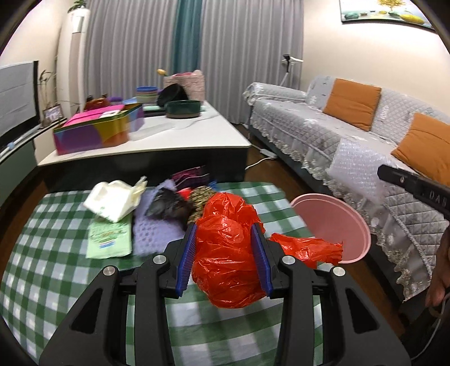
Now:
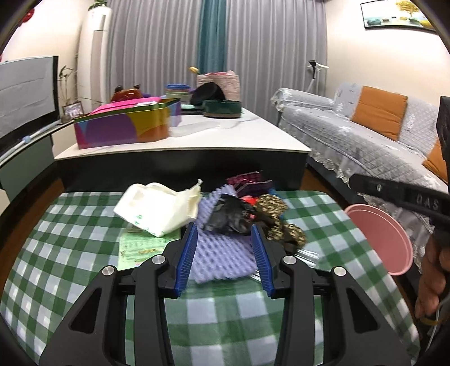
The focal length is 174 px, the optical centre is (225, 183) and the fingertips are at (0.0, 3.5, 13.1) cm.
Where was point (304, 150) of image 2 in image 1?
[245, 145]
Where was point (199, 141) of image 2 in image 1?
[152, 143]
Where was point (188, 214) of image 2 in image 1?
[132, 203]
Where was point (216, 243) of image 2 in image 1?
[155, 226]
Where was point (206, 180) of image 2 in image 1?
[158, 176]
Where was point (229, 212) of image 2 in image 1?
[167, 201]
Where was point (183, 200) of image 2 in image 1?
[130, 192]
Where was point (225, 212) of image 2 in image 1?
[163, 201]
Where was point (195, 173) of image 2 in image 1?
[150, 170]
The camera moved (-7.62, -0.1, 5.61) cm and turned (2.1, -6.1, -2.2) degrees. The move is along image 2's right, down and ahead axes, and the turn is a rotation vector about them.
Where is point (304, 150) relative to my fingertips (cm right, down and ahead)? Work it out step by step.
Same point in image 1: (245, 145)
Lens distortion: too large to triangulate
Depth ~ 32.1 cm
Right of the camera ~ 16.0 cm
Down from the camera ~ -6.7 cm
Offset = (right, down, depth) - fingertips = (16.0, -6.7, 32.1) - (0.0, 3.5, 13.1) = (16.0, -10.2, 19.0) cm
Would closing now pinch that exact spot? no
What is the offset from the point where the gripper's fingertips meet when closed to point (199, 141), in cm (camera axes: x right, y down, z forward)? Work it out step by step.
Same point in image 1: (152, 143)
Lens distortion: too large to triangulate
Depth ~ 32.5 cm
Right of the camera ~ -4.9 cm
Down from the camera ~ -8.1 cm
Offset = (right, down, depth) - fingertips = (-4.9, -8.1, 32.5) - (0.0, 3.5, 13.1) = (-4.9, -11.6, 19.4) cm
Would closing now pinch that exact spot? no
